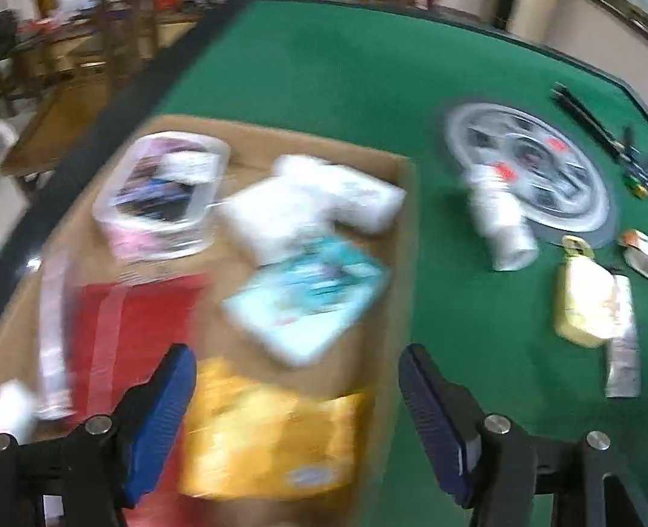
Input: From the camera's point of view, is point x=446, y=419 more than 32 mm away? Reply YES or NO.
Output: YES.
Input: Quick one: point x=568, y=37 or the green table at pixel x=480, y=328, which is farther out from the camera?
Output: Point x=568, y=37, by depth.
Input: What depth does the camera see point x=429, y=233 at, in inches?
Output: I'd say 10.3 in.
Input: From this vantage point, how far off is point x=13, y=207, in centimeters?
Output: Roughly 119.1 cm.
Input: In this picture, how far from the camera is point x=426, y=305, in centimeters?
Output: Roughly 22.9 cm.
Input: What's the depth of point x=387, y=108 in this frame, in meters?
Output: Looks like 0.354 m.
